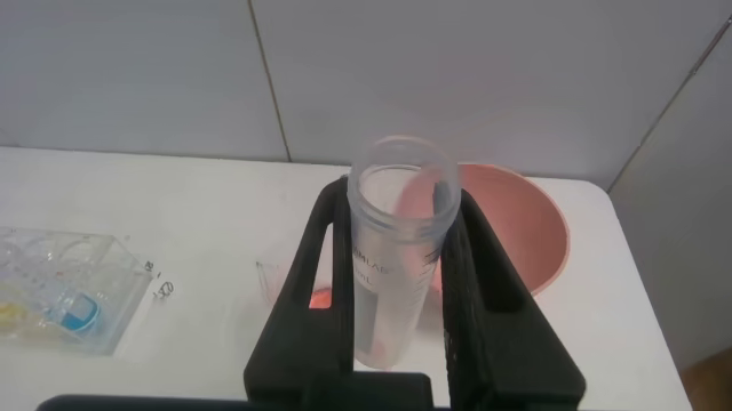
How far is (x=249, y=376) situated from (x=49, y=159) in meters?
0.620

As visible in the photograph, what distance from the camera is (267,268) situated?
1.259ft

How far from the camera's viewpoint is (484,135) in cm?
41.5

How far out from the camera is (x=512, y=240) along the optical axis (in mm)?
366

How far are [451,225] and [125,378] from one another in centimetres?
34.5

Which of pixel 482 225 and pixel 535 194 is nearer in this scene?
pixel 482 225

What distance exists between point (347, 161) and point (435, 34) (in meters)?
0.189

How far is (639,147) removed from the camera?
400mm

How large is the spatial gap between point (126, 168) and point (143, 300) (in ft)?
0.715

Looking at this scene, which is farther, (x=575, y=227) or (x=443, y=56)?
(x=575, y=227)

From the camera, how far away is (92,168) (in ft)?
1.633

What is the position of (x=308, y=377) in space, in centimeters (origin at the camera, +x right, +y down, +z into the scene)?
(-1.0, 3.0, 6.7)

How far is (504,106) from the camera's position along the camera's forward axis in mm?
385

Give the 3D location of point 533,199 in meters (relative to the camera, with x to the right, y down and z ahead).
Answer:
(0.159, -0.010, 0.346)

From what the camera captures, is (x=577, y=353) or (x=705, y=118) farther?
(x=705, y=118)

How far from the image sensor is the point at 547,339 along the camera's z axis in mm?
73

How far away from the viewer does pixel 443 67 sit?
360 millimetres

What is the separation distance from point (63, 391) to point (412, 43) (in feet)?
1.424

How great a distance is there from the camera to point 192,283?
1.232 ft

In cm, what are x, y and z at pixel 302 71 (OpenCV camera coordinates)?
(-6.3, -14.3, 38.4)

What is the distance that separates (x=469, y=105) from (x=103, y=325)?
1.367 feet

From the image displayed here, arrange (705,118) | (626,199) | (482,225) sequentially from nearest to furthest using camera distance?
(482,225) < (705,118) < (626,199)

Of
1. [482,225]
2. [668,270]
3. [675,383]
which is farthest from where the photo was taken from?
[668,270]
